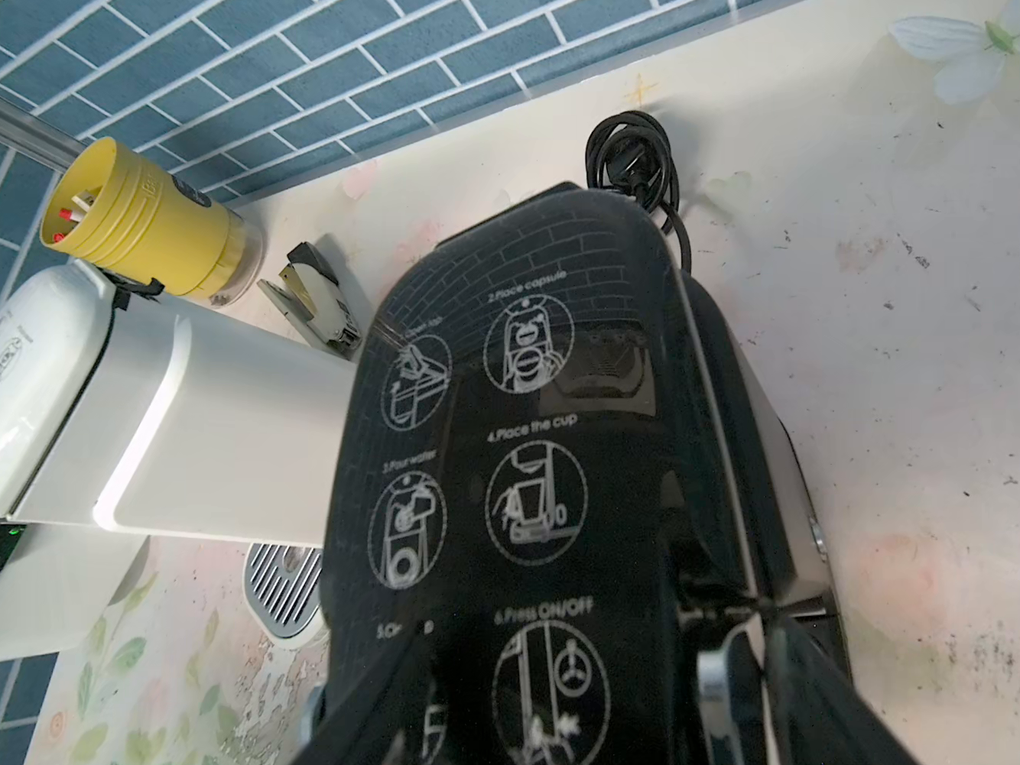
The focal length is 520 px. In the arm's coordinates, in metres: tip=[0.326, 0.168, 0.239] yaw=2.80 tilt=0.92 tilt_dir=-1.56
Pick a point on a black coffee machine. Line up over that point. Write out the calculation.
Black coffee machine: at (579, 604)
Spot straight below the gripper: (587, 642)
Gap right in the image: about 0.003 m
Gap up in the image: about 0.005 m
Image right, in the arm's axes = (cos(yaw), sin(yaw)) = (cos(2.80), sin(2.80)) = (-0.942, 0.335)
Image up, in the arm's axes = (-sin(yaw), cos(yaw)) = (-0.335, -0.942)
Move = gap right * image right + gap up * image up = 0.003 * (-0.942, 0.335) + 0.005 * (-0.335, -0.942) = (-0.005, -0.004) m
New position = tip + move = (0.326, 0.168) + (-0.005, -0.004) = (0.321, 0.164) m
Distance to move = sqrt((-0.005)^2 + (-0.004)^2) = 0.006 m
Lined up before moving (within 0.02 m)? 0.006 < 0.02, so yes
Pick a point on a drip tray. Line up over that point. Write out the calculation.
Drip tray: at (284, 569)
Spot straight below the gripper: (587, 642)
Gap right in the image: about -0.358 m
Gap up in the image: about 0.011 m
Image right, in the arm's axes = (cos(yaw), sin(yaw)) = (cos(2.80), sin(2.80)) = (-0.942, 0.335)
Image up, in the arm's axes = (-sin(yaw), cos(yaw)) = (-0.335, -0.942)
Move = gap right * image right + gap up * image up = -0.358 * (-0.942, 0.335) + 0.011 * (-0.335, -0.942) = (0.334, -0.130) m
New position = tip + move = (0.326, 0.168) + (0.334, -0.130) = (0.660, 0.038) m
Distance to move = sqrt(0.334^2 + (-0.130)^2) = 0.358 m
Lined up before moving (within 0.02 m)? 0.358 >= 0.02, so no
